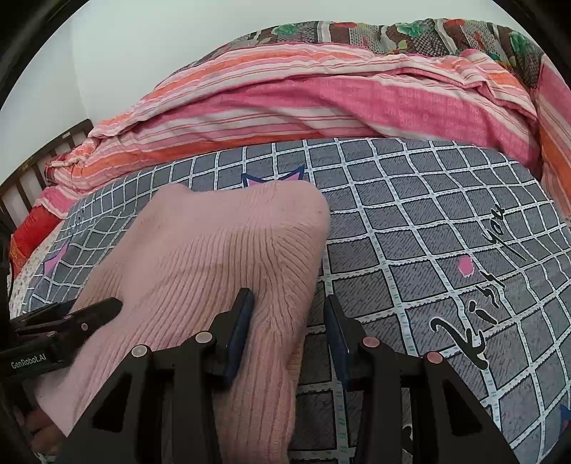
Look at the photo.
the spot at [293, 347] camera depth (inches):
3.8
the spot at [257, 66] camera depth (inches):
10.5
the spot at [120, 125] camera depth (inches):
14.1
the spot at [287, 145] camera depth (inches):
10.8
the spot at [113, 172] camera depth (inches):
16.9
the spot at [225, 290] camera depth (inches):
4.7
